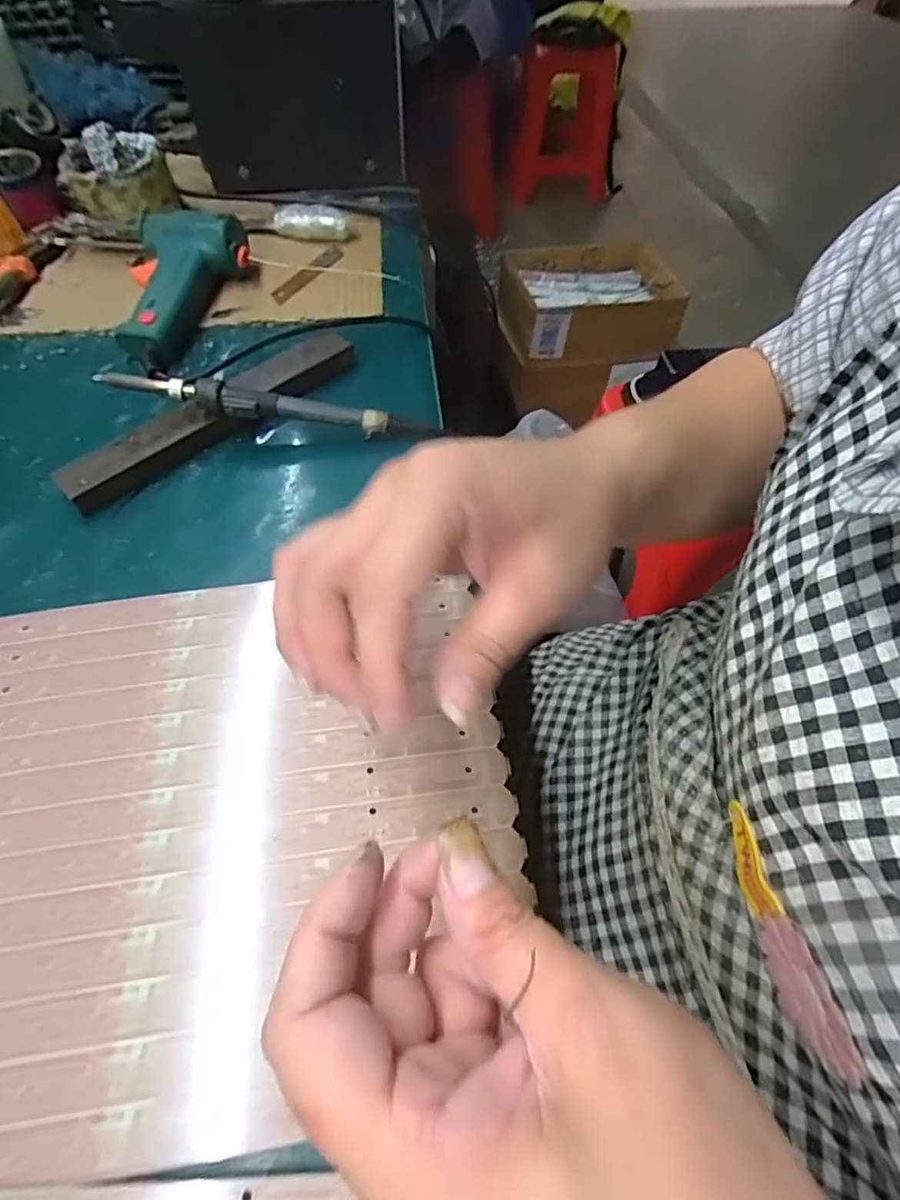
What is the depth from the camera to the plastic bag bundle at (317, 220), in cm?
50.6
